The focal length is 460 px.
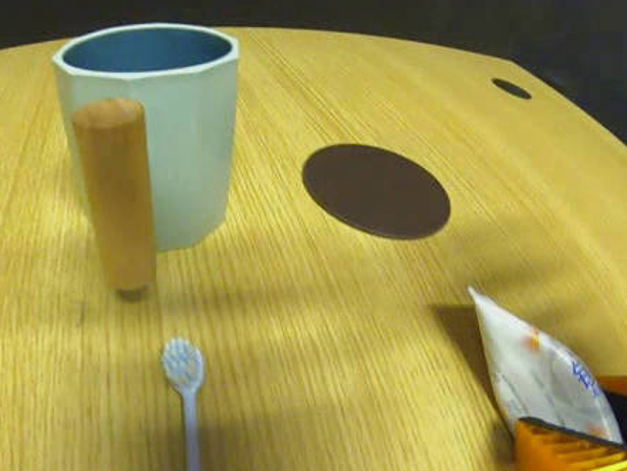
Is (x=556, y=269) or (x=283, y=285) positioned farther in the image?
(x=556, y=269)

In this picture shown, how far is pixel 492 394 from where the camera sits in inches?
7.92

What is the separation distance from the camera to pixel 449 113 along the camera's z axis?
0.427 metres

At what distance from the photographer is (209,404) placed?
166 mm

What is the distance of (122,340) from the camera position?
0.585ft

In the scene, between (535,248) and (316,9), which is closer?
(535,248)

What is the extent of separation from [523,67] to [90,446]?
848 mm

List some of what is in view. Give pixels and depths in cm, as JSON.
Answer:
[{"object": "wooden handle", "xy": [115, 194], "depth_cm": 15.2}, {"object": "pale blue cup", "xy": [162, 137], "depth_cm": 18.0}]

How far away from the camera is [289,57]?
450 millimetres

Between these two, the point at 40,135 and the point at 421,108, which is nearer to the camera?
the point at 40,135

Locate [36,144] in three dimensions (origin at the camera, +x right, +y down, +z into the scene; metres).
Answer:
(-0.191, -0.083, 0.277)

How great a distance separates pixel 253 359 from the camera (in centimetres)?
18.6

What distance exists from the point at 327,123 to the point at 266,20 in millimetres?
287

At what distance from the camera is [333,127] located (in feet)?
1.150

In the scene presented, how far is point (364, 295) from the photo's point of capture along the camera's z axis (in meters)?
0.228

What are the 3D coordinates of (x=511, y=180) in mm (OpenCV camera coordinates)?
(169, -58, 358)

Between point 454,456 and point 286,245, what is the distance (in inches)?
5.73

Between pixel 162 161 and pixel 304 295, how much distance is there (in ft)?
0.319
